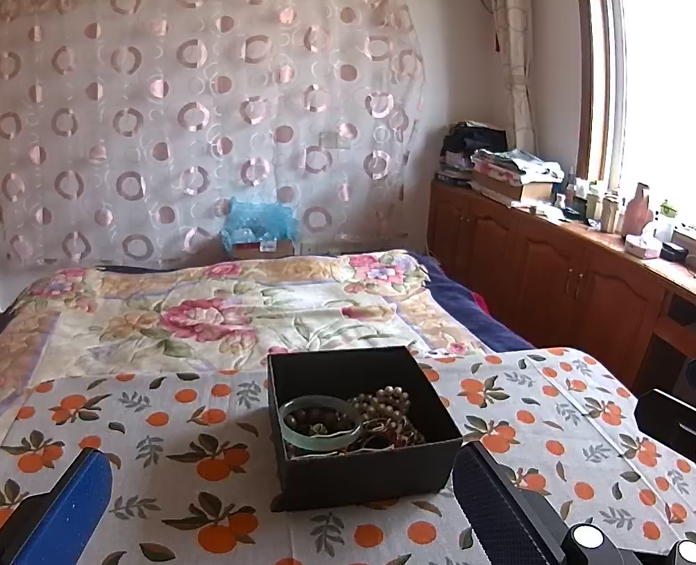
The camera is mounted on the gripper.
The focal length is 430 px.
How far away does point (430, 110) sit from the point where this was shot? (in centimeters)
Approximately 225.5 cm.
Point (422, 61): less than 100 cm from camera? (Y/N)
N.
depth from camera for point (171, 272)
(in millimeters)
About 1409 mm from the camera.
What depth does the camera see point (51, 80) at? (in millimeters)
I'd estimate 1526 mm.
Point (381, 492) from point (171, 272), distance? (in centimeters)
approx 131.0 cm
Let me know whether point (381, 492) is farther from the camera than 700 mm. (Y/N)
N.
